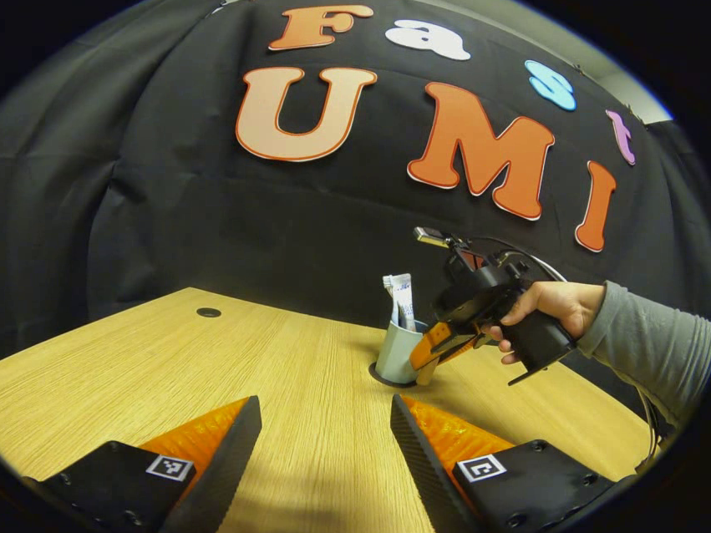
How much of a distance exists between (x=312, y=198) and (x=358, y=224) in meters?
0.124

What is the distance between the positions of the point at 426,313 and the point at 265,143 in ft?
2.050

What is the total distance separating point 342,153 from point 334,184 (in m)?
0.084

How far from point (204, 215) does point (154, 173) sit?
22.3 centimetres

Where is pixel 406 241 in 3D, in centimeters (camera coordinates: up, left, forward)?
(6.6, -11.9, 61.3)

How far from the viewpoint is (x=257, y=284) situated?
0.641m

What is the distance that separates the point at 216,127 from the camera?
0.534 m

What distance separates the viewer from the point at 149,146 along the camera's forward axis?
0.512 metres

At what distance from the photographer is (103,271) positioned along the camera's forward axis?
0.535 m

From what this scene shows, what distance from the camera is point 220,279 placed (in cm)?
63.6

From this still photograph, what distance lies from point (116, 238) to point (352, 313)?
734 mm

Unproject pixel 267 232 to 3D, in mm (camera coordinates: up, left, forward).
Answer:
(94, 206, 604)

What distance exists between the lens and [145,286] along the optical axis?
61.9 centimetres

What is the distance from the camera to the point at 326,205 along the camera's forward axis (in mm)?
588

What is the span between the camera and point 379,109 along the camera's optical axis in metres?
0.520

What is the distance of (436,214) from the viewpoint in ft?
1.934

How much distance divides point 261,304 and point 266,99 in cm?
60.8

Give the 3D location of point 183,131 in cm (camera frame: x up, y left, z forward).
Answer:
(42.9, 44.2, 52.1)
